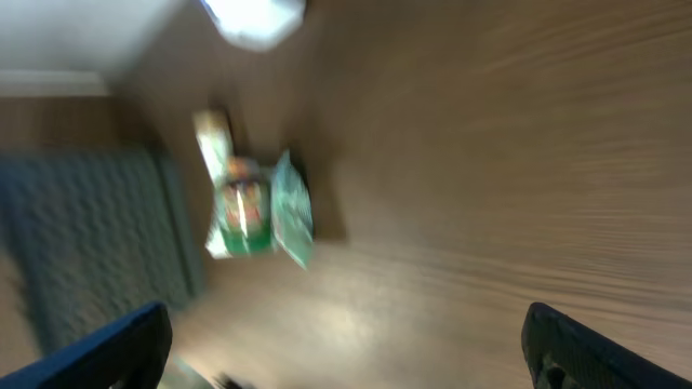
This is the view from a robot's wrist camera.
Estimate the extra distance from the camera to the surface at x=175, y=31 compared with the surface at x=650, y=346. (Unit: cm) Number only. 37.4
